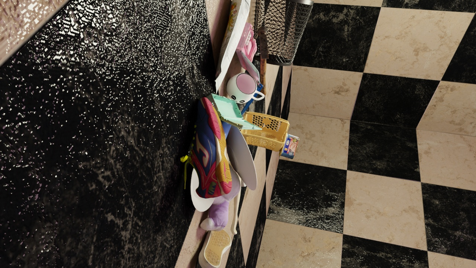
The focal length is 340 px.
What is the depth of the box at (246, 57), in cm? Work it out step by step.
Opposite edges: (251, 24), (257, 84)
Real span across the line of sight ≈ 19.6 cm
Span in the image = √((257 - 251)² + (84 - 24)²) = 60 px
Depth = focal length · real span / span in the image = 340 · 19.6 / 60 = 111.1 cm
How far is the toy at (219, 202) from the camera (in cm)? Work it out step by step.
Opposite edges: (237, 173), (207, 231)
Real span across the line of sight ≈ 20.2 cm
Span in the image = √((237 - 207)² + (231 - 173)²) = 65 px
Depth = focal length · real span / span in the image = 340 · 20.2 / 65 = 105.7 cm
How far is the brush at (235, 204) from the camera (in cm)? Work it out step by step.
Opposite edges: (235, 171), (236, 234)
Real span across the line of sight ≈ 22.2 cm
Span in the image = √((236 - 235)² + (234 - 171)²) = 63 px
Depth = focal length · real span / span in the image = 340 · 22.2 / 63 = 119.8 cm
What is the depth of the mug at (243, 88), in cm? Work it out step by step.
Opposite edges: (227, 94), (264, 94)
Real span across the line of sight ≈ 11.7 cm
Span in the image = 264 - 227 = 37 px
Depth = focal length · real span / span in the image = 340 · 11.7 / 37 = 107.5 cm
